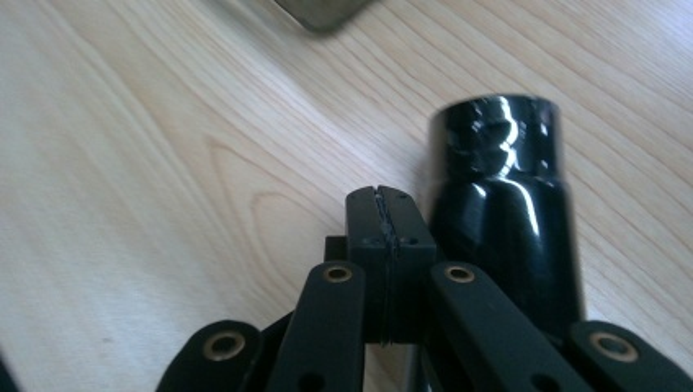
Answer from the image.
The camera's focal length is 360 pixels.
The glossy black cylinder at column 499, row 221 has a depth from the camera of 7.8 centimetres.
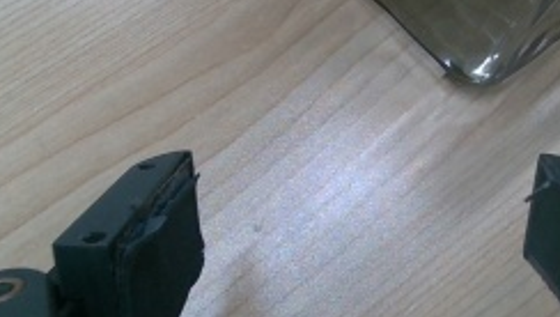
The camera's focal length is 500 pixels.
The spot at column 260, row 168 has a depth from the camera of 14.1 centimetres.
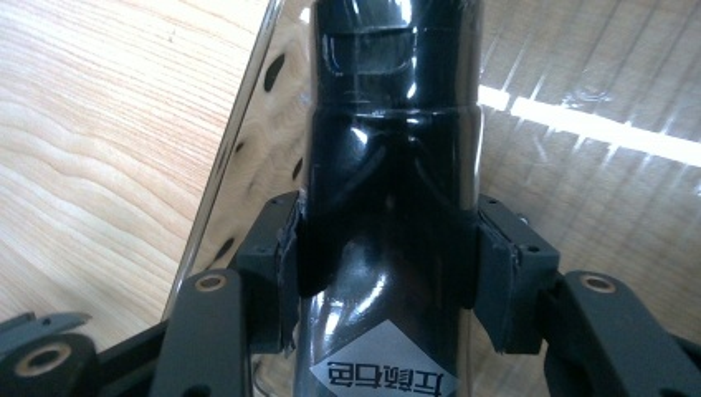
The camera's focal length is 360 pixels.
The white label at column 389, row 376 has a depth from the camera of 7.7 centimetres.
